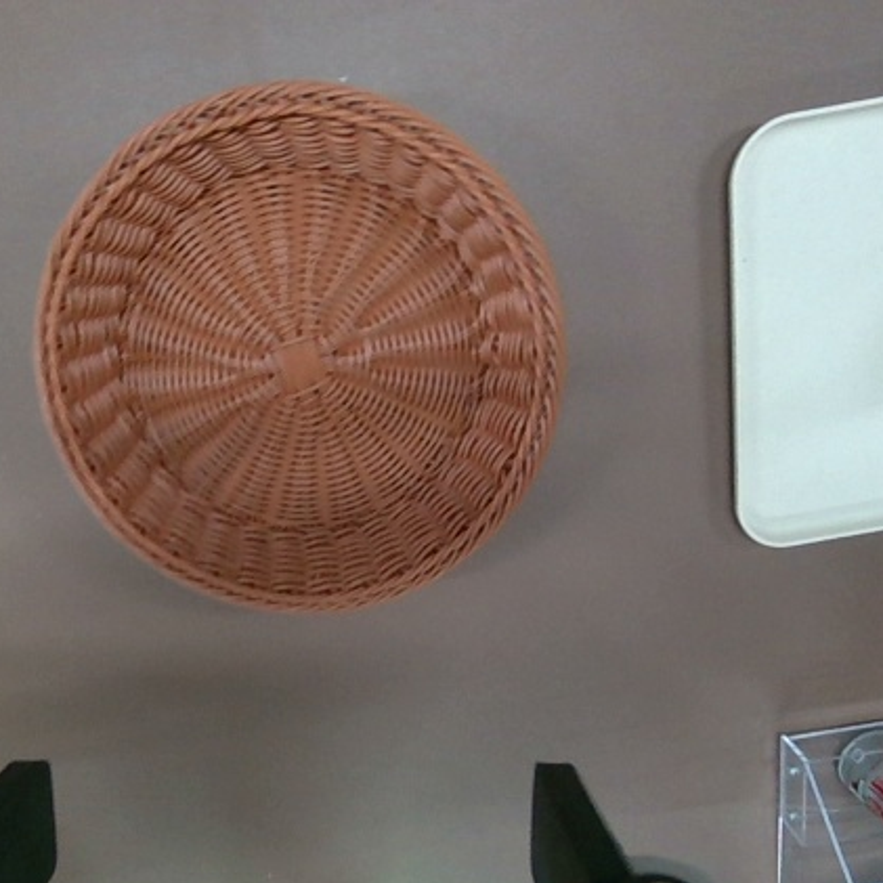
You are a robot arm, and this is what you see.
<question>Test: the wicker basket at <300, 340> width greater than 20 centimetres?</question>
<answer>Yes</answer>
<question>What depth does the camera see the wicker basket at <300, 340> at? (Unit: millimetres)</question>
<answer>Estimated at 488 millimetres.</answer>
